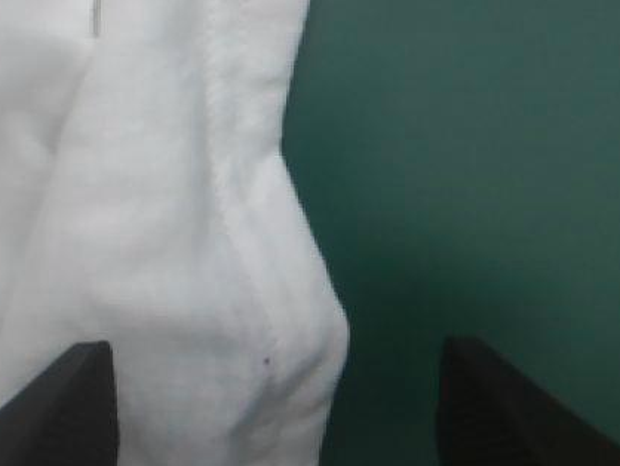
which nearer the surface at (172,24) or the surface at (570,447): the surface at (570,447)
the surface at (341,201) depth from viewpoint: 0.149 m
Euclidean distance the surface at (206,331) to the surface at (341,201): 0.039 m
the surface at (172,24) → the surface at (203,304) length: 0.052 m
